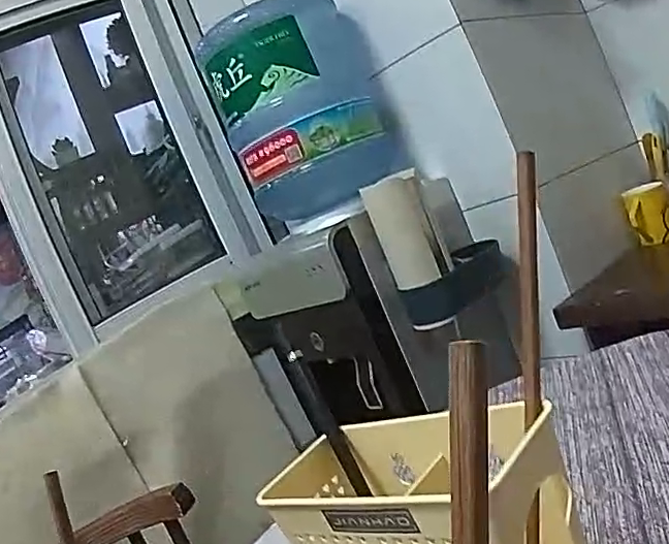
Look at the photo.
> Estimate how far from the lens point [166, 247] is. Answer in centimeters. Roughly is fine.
124 cm
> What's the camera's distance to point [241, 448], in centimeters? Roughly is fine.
116 cm
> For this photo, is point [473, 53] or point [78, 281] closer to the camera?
Point [473, 53]
